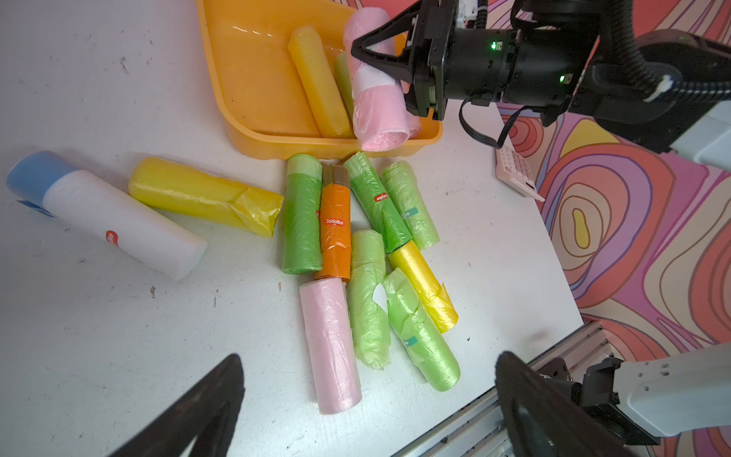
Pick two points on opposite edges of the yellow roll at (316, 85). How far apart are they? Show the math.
True size ≈ 4.9 cm
Edges: (304, 90), (334, 79)
Size in pixels = √((334 - 304)² + (90 - 79)²) = 32 px
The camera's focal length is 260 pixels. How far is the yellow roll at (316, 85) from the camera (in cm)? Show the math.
Depth = focal length · true size / size in pixels = 260 · 4.9 / 32 = 39.8 cm
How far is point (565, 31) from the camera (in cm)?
21.3
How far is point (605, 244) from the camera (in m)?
0.594
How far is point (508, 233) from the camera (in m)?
0.561
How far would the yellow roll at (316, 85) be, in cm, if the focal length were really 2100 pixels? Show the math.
Depth = focal length · true size / size in pixels = 2100 · 4.9 / 32 = 321.6 cm
